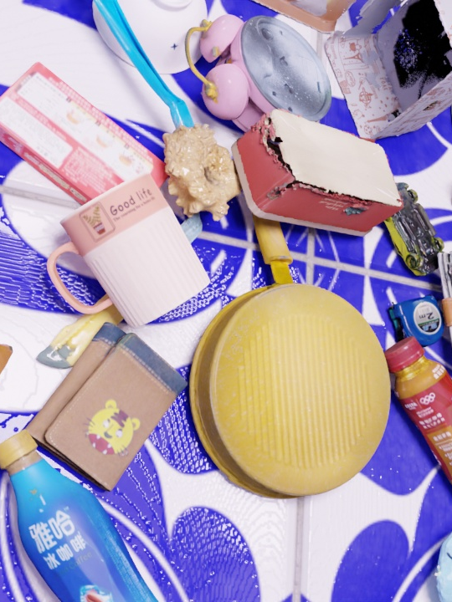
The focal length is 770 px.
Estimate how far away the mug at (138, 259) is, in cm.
63.7
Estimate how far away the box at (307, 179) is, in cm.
73.8
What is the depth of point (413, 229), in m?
0.810
